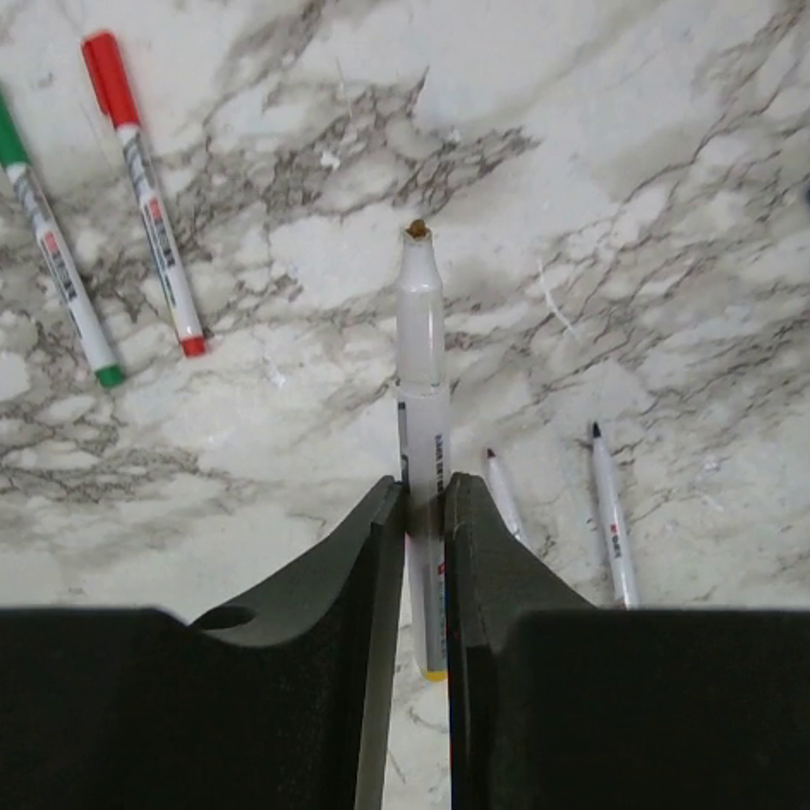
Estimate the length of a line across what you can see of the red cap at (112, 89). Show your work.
True size ≈ 3.8 cm
Edges: (96, 35), (123, 123)
Size in the image = √((123 − 96)² + (123 − 35)²) = 92 px
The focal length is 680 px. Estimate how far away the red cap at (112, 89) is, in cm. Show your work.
Depth = focal length × true size / size in the image = 680 × 3.8 / 92 = 28.1 cm
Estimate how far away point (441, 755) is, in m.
0.307
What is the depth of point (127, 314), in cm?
29.4
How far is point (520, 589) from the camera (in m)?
0.084
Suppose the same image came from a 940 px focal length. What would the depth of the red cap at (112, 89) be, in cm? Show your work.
Depth = focal length × true size / size in the image = 940 × 3.8 / 92 = 38.8 cm
